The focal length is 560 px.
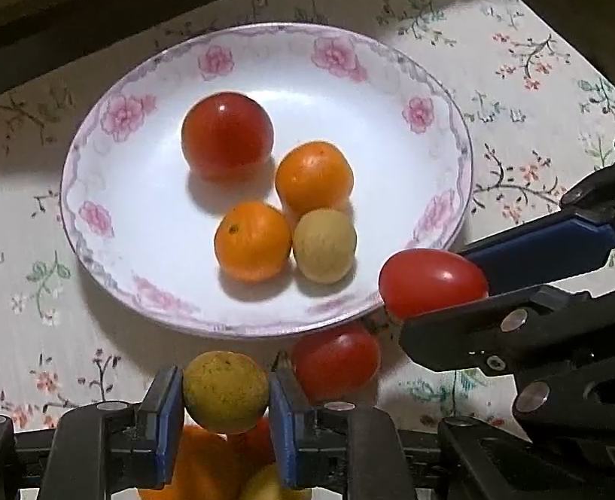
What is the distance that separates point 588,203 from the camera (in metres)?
0.139

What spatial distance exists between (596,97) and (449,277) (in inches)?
8.60

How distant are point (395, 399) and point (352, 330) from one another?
3.5cm

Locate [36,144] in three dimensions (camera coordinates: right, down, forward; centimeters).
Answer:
(-15.5, -6.2, 29.5)

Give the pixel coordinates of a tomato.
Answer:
(227, 136)

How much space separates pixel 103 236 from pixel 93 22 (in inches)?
5.42

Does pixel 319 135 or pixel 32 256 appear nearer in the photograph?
pixel 32 256

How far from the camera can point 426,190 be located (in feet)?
0.801

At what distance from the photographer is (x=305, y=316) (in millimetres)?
207

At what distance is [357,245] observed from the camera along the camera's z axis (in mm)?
240

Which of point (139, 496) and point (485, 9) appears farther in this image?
point (485, 9)

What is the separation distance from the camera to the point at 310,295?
0.224 meters

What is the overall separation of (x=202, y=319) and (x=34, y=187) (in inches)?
5.77

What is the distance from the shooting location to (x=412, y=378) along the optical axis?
0.707 ft

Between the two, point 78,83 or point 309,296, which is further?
point 78,83

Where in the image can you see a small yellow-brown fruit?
[226,392]

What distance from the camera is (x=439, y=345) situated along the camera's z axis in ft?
0.474

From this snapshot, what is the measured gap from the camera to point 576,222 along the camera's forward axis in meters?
0.136

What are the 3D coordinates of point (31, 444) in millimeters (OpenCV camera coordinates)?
(-53, 38, 95)
